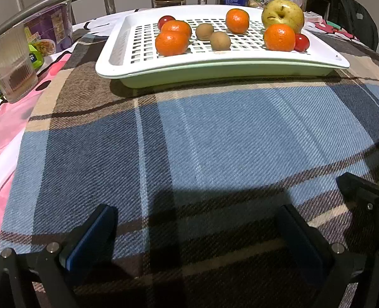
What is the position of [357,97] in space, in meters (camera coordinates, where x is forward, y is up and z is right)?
(0.184, 0.076, 0.231)

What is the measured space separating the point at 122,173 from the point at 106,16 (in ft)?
1.741

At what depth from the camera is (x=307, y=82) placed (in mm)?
193

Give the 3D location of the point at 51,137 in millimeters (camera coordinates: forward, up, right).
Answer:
(146, 14, -128)

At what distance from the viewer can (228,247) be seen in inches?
3.88

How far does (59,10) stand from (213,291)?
448mm

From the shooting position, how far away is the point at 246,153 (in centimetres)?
13.7

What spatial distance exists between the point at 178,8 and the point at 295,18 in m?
0.213

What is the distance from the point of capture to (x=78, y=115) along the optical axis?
0.164 metres

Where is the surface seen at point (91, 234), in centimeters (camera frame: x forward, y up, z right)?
(7.6, -3.7, -4.5)

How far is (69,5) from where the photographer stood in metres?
0.248

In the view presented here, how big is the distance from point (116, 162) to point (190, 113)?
0.073m

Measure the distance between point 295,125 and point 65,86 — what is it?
248 millimetres

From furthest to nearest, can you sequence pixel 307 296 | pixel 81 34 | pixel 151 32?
pixel 81 34 → pixel 151 32 → pixel 307 296

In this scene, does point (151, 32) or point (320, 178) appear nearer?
point (320, 178)

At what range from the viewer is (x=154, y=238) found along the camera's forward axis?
0.102 metres

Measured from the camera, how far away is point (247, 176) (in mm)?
126

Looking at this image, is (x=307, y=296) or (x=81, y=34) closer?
(x=307, y=296)

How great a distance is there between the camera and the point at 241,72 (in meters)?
0.179

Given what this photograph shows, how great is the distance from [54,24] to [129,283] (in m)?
0.411

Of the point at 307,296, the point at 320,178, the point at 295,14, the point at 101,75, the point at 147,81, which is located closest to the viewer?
the point at 307,296

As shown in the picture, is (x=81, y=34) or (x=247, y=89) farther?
(x=81, y=34)

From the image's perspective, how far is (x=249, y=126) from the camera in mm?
152
